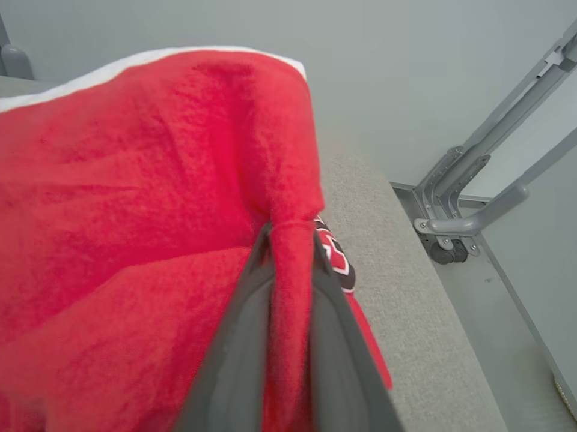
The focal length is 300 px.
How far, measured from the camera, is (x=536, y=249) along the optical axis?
2.154 ft

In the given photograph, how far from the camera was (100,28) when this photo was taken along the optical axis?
0.492m

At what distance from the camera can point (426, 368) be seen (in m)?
0.213

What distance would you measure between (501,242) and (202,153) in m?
0.853

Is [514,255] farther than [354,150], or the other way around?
[514,255]

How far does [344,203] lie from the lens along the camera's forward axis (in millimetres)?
291

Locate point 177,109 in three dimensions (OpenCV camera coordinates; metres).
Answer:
(-0.040, -0.038, 0.106)

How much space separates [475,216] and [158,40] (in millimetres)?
836

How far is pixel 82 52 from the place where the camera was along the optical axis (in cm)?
51.9

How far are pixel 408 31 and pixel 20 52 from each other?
0.701 metres

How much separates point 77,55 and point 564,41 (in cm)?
95.5

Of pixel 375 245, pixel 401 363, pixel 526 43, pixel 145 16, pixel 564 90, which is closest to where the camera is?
pixel 401 363

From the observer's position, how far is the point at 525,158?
2.476ft

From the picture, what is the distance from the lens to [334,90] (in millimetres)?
622

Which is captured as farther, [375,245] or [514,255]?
[514,255]

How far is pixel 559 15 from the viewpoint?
0.539 meters

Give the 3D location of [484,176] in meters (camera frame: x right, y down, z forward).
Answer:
(0.567, -0.114, 0.849)

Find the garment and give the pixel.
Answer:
(107, 198)
